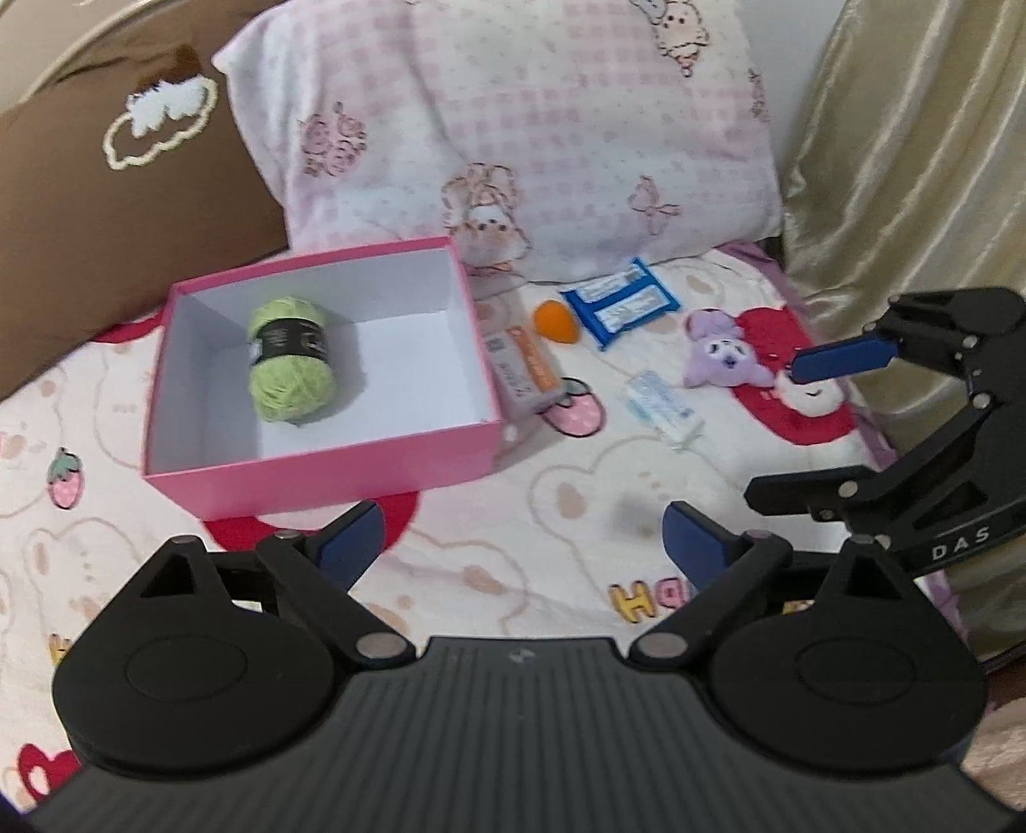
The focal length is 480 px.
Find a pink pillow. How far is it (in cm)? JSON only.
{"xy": [513, 129], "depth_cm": 45.9}
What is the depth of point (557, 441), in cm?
46.2
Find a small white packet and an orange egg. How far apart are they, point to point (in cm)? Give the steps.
Small white packet: pixel (664, 407), depth ≈ 46.9 cm
Orange egg: pixel (556, 322), depth ≈ 50.5 cm
Gap in the image plane ≈ 14.0 cm
Depth gap = 50.5 - 46.9 = 3.6 cm
Straight-line distance = √(gap in the image plane² + depth gap²) = √(14.0² + 3.6²) = 14.5 cm
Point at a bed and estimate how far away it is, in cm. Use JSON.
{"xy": [546, 513], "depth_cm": 41.8}
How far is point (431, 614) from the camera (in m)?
0.35
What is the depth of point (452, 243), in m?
0.44
